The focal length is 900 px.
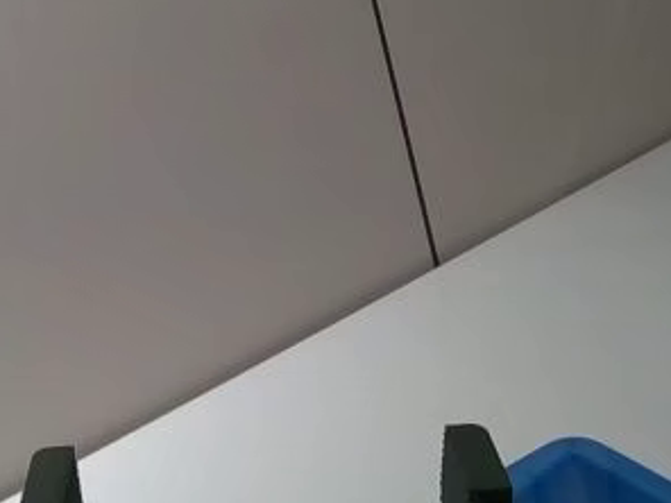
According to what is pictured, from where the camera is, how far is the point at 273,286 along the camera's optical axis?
1.955 feet

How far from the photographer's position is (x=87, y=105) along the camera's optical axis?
1.623ft

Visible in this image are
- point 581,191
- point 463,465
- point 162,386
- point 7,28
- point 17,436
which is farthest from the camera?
point 581,191

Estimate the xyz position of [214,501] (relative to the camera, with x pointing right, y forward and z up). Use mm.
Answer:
(-65, 482, -132)

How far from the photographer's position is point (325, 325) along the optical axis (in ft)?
2.064

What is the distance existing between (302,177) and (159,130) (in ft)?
0.355

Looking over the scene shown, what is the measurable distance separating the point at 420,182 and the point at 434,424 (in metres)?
0.198

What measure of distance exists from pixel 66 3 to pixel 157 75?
0.226 ft

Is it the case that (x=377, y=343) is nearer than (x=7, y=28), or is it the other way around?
(x=7, y=28)

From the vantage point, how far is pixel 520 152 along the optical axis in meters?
0.694

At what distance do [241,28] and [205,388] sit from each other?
233 millimetres

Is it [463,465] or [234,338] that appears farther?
[234,338]

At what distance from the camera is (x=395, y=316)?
2.017 feet

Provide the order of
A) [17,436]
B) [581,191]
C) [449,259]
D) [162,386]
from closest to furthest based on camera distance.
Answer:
[17,436] < [162,386] < [449,259] < [581,191]

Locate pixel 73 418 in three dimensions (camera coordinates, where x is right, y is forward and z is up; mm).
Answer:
(-159, 537, -101)

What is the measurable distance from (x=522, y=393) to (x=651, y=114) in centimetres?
34.6

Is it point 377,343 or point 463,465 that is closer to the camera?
point 463,465

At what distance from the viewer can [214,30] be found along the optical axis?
0.528 m

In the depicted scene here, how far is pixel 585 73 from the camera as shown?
2.329ft

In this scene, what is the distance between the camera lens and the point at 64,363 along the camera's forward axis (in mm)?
525

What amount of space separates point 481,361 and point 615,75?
30.0cm

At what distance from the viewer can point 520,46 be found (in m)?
0.667

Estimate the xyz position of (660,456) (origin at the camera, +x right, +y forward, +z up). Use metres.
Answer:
(0.151, 0.456, -0.095)
